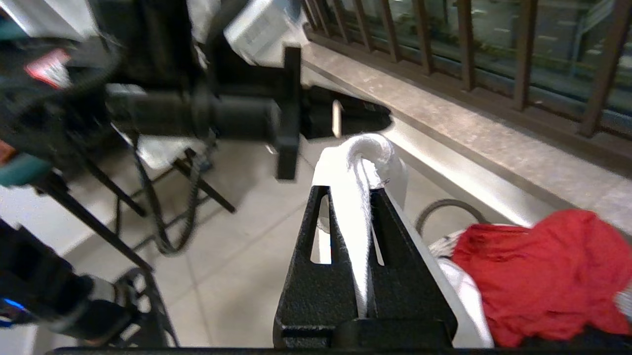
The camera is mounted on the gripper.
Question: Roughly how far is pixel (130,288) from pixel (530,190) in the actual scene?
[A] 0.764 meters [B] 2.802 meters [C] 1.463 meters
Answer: [A] 0.764 meters

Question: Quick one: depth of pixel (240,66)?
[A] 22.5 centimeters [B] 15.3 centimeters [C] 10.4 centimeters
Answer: [A] 22.5 centimeters

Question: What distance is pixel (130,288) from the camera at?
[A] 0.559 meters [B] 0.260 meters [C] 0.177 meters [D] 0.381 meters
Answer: [A] 0.559 meters

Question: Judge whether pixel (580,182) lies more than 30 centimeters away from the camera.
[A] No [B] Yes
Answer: [B] Yes

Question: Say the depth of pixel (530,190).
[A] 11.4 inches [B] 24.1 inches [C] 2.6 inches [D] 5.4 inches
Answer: [B] 24.1 inches

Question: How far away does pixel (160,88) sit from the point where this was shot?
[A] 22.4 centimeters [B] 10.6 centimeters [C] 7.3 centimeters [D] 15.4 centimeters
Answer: [A] 22.4 centimeters

